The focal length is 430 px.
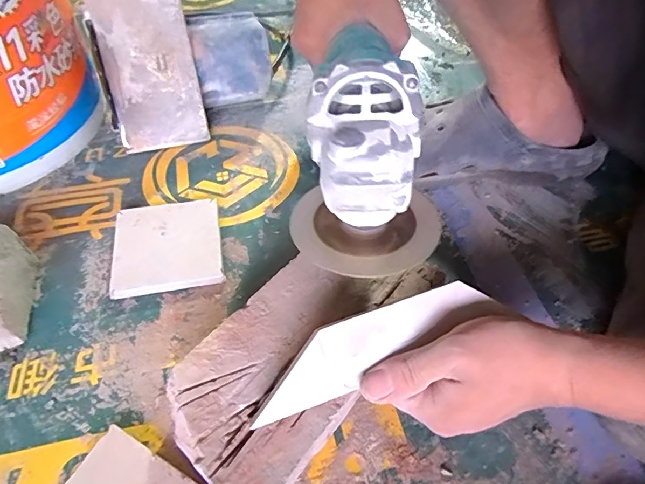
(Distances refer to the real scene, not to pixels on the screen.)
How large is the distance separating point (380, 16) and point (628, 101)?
18.9cm

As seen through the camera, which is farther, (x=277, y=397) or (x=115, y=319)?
(x=115, y=319)

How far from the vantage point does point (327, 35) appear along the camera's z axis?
1.066ft

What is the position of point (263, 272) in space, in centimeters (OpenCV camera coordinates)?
(-5.5, 2.8, 39.3)

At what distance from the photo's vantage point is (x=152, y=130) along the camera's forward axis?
48.4 cm

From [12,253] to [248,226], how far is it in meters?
0.206

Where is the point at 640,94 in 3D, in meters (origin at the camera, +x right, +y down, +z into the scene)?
(0.219, -0.102, 0.302)

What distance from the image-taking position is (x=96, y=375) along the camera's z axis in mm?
329

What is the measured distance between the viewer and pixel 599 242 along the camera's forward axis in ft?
1.380

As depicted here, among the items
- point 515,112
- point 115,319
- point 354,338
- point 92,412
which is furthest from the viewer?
point 515,112

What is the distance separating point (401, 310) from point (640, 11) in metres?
0.229

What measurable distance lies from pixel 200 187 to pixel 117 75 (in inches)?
6.07

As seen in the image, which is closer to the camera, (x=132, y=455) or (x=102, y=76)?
(x=132, y=455)

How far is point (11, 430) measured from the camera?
30.3cm

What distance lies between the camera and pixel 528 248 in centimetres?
41.2

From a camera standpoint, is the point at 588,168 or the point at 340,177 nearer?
the point at 340,177

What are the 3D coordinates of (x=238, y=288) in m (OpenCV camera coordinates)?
(-0.076, 0.042, 0.383)

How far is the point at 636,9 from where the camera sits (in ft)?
0.856

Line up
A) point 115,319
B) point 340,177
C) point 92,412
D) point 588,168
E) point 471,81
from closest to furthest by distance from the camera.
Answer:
1. point 340,177
2. point 92,412
3. point 115,319
4. point 588,168
5. point 471,81

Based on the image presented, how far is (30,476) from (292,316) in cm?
20.7

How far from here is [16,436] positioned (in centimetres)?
30.1

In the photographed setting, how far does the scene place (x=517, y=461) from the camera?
301 millimetres

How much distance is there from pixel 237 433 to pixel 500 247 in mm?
294
